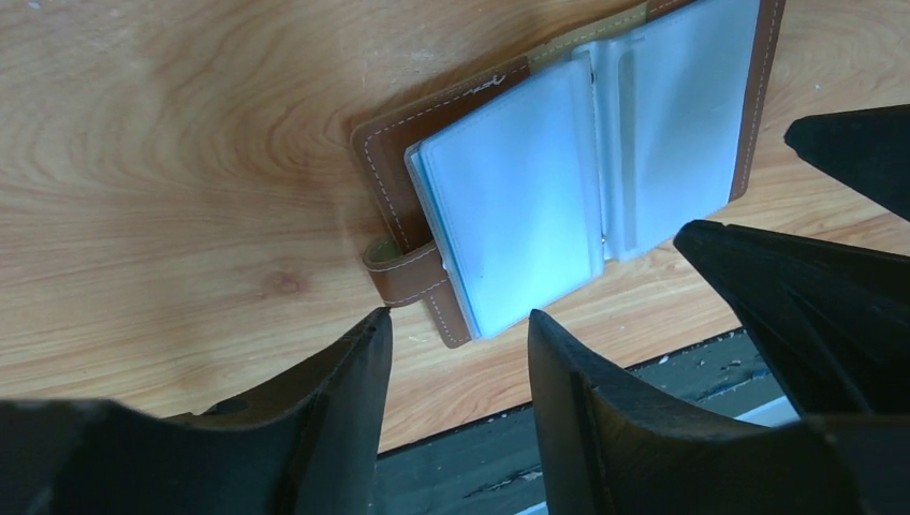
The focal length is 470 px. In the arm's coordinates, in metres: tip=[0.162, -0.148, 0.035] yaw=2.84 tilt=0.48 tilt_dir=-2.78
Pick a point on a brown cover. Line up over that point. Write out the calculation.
Brown cover: pixel (402, 260)
Spot straight below the gripper: (440, 286)
Gap right in the picture: about -0.013 m
Gap up in the picture: about 0.015 m
Picture right, in the arm's axes = (cos(yaw), sin(yaw)) = (cos(2.84), sin(2.84)) = (-0.955, 0.297)
Picture up, in the arm's axes = (-sin(yaw), cos(yaw)) = (-0.297, -0.955)
Move = gap right * picture right + gap up * picture up = -0.013 * (-0.955, 0.297) + 0.015 * (-0.297, -0.955) = (0.008, -0.018) m
Target = tip + move = (0.162, -0.148) + (0.008, -0.018) = (0.170, -0.166) m
Length of the move = sqrt(0.008^2 + (-0.018)^2) = 0.01970 m
Already lined up (within 0.02 m)? 0.01970 < 0.02, so yes
